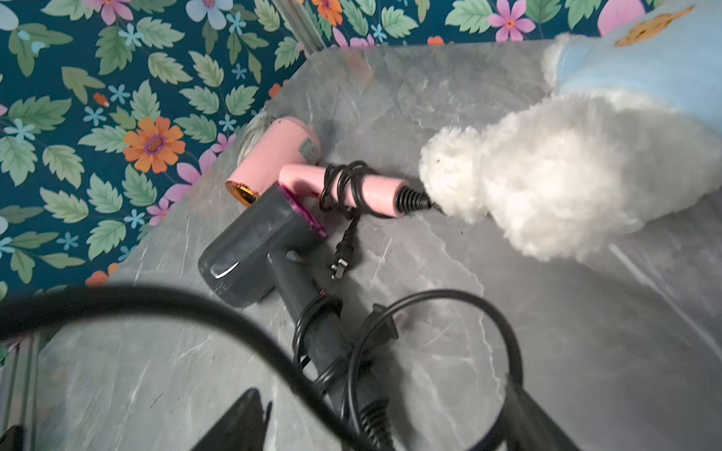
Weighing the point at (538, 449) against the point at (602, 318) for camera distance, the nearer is the point at (538, 449).
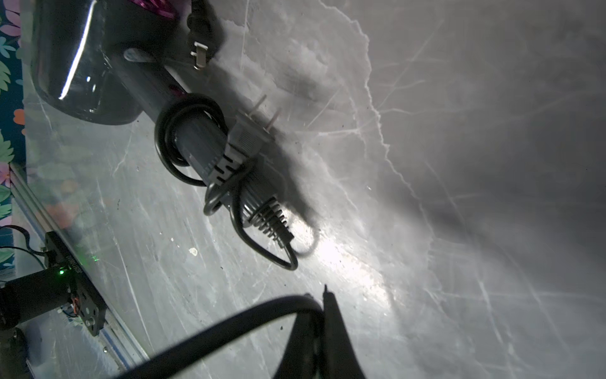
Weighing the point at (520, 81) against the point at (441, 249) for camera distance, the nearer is the point at (520, 81).
